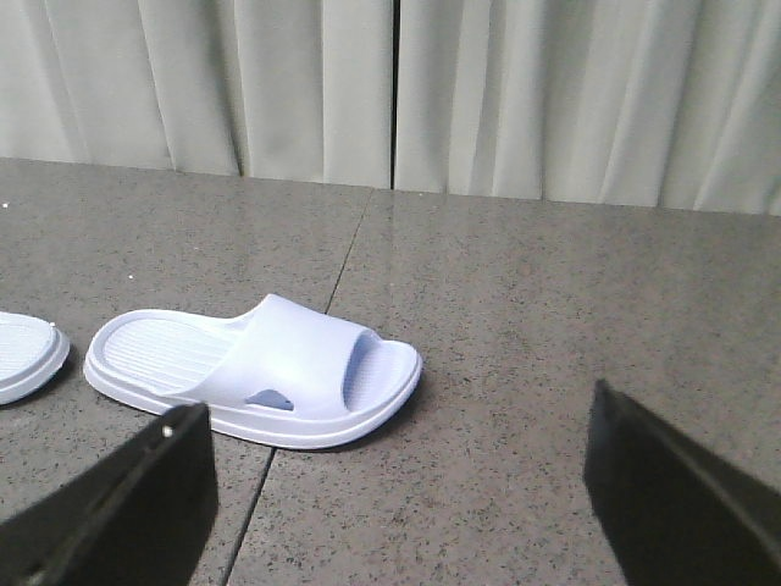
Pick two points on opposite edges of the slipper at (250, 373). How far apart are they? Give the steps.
True span ≈ 10.1 cm
Edge pixels: (233, 434), (273, 296)
Span in the image = √((273 − 233)² + (434 − 296)²) = 144 px
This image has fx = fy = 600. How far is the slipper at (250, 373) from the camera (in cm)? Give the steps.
Distance = focal length × true span / span in the image = 600 × 10.1 / 144 = 42.1 cm
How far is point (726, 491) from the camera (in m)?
0.078
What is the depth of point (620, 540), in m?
0.102
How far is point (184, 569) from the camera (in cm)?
10.2
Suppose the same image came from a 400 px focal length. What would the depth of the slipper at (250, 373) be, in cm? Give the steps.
Distance = focal length × true span / span in the image = 400 × 10.1 / 144 = 28.1 cm
